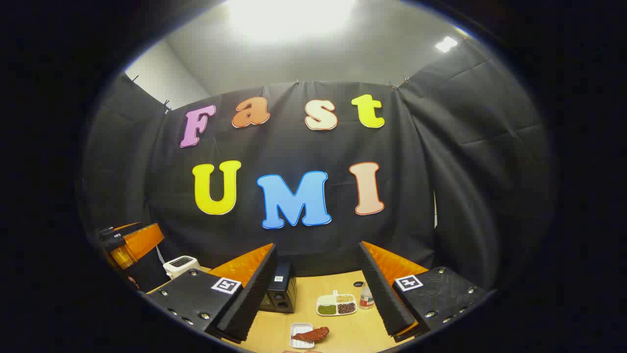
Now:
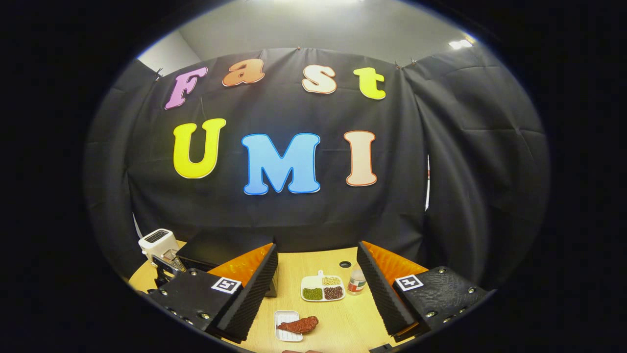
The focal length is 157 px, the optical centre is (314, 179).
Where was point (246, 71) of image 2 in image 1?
[252, 111]
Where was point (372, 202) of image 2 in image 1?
[382, 226]
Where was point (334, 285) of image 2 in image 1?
[348, 301]
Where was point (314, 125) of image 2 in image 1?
[320, 161]
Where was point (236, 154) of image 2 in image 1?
[253, 193]
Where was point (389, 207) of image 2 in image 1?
[398, 229]
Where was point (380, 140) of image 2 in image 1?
[384, 168]
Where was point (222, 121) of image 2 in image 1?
[237, 163]
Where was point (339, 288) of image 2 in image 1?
[351, 304]
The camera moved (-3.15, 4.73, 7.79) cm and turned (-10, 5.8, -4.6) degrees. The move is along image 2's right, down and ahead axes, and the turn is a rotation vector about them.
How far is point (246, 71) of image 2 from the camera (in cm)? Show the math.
In image 1: (252, 111)
Lens distortion: too large to triangulate
Depth ≈ 56.7 cm
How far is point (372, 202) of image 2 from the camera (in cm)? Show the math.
In image 1: (382, 226)
Lens distortion: too large to triangulate
Depth ≈ 75.5 cm
